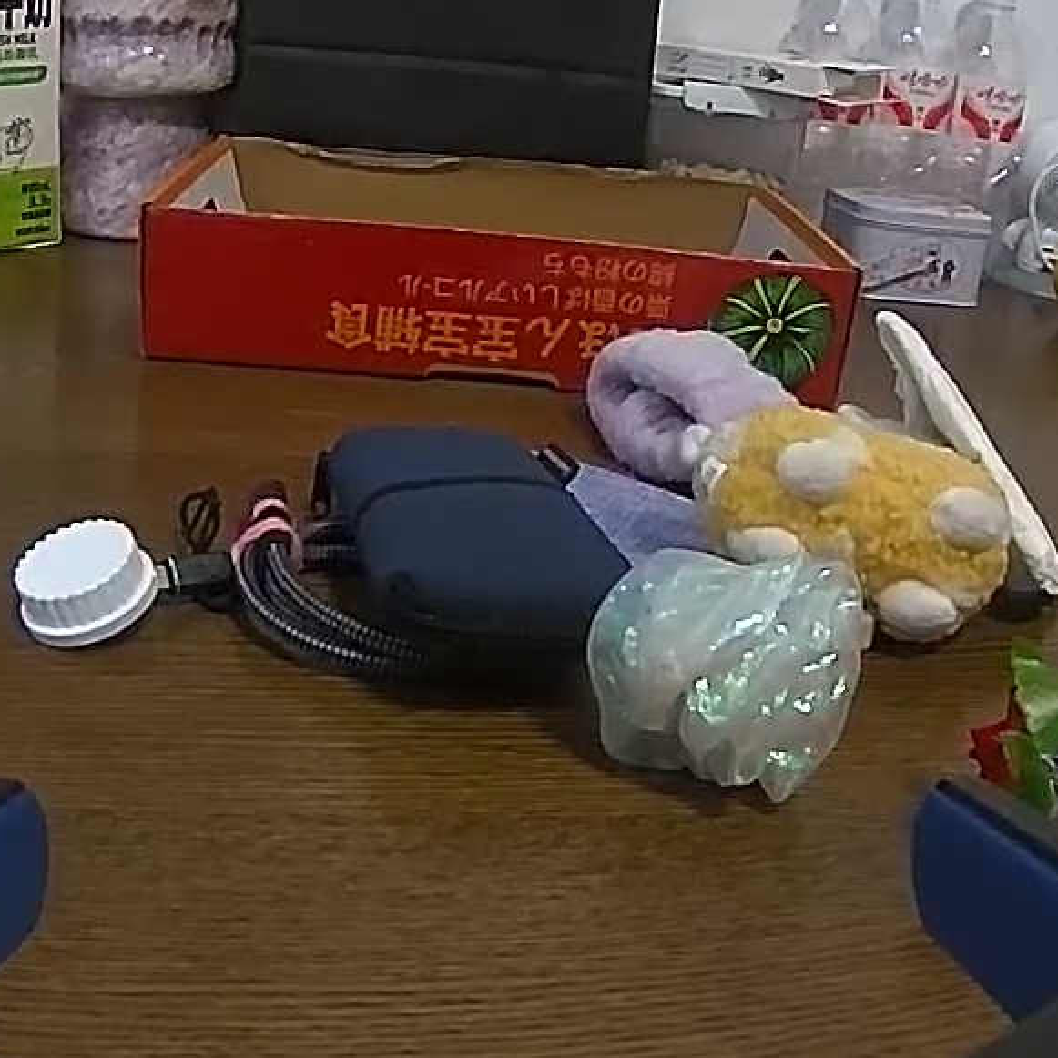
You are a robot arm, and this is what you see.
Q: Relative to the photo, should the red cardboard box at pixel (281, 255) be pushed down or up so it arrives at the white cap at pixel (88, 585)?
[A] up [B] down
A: B
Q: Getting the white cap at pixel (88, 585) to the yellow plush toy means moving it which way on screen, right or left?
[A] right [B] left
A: A
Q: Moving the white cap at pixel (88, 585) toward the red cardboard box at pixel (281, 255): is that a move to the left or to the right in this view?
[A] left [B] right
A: B
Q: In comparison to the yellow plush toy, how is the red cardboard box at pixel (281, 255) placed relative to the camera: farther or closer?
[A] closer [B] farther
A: B
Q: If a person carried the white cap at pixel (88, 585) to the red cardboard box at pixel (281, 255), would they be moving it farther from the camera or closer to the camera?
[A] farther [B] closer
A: A
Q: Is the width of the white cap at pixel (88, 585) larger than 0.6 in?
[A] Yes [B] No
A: A
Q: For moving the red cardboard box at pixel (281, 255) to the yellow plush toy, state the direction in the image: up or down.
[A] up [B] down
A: B
